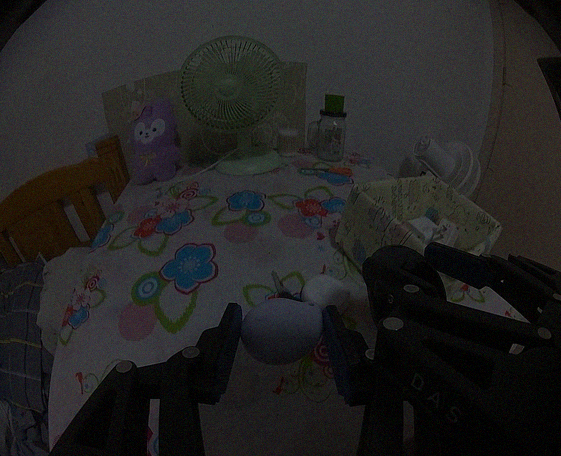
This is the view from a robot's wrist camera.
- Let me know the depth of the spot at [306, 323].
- ~101 mm
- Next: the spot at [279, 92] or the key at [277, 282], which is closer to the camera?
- The key at [277, 282]
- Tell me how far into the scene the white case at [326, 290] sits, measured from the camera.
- ~237 mm
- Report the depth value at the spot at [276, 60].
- ~361 mm
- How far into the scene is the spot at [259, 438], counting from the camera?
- ~129 mm
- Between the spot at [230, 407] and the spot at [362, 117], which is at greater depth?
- The spot at [362, 117]
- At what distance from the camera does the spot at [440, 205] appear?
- ~316 mm
